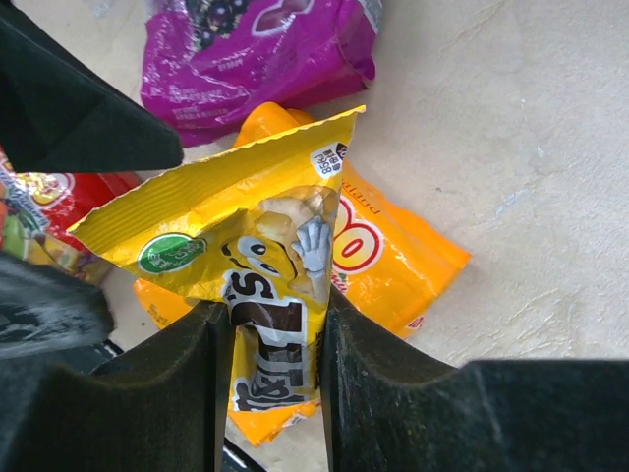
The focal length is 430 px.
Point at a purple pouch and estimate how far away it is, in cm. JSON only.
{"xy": [266, 39], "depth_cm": 22.8}
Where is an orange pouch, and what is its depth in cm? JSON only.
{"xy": [395, 256], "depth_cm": 18.9}
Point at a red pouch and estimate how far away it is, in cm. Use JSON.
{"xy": [21, 198], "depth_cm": 28.3}
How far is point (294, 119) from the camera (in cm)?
22.5
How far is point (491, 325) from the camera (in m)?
0.233
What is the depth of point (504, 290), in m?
0.229
